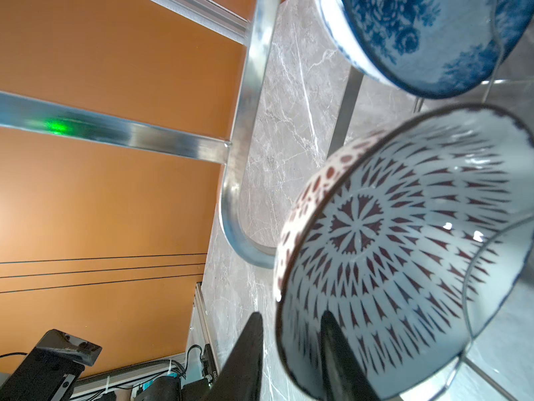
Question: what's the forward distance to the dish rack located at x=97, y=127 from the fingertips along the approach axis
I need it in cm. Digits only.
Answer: 3.5

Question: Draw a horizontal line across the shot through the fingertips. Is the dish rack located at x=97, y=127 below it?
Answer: no

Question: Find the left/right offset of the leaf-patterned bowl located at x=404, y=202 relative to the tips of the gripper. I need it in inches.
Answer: right: 2.3

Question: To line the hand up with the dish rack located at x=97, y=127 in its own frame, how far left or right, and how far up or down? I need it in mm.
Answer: left: 85, then up: 69

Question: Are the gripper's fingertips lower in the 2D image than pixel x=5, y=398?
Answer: no

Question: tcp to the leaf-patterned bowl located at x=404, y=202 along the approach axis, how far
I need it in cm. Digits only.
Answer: 4.3

